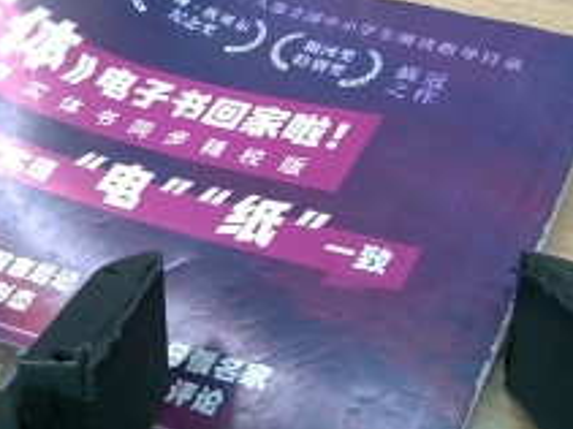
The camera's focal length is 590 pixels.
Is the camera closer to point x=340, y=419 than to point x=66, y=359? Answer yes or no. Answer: no
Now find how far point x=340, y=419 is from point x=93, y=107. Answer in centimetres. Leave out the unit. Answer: 10.6
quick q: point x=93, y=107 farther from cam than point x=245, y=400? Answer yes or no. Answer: yes
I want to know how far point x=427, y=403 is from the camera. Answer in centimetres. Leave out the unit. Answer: 8.4
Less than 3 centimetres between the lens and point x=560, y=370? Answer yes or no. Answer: no
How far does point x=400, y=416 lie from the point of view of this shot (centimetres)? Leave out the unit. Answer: 8.4
